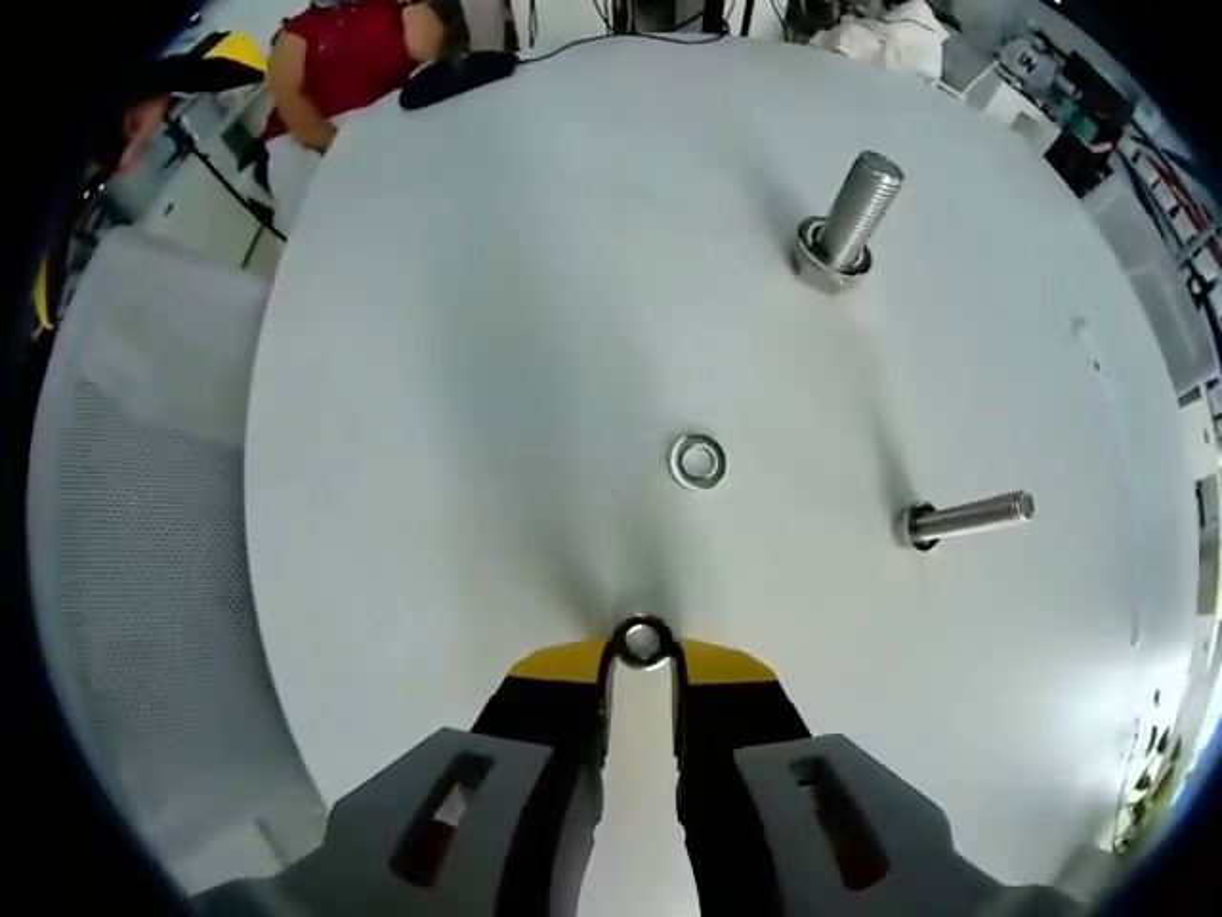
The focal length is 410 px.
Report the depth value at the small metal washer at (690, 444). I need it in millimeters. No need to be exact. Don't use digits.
one hundred forty millimetres
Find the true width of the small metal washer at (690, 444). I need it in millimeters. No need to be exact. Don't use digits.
nineteen millimetres
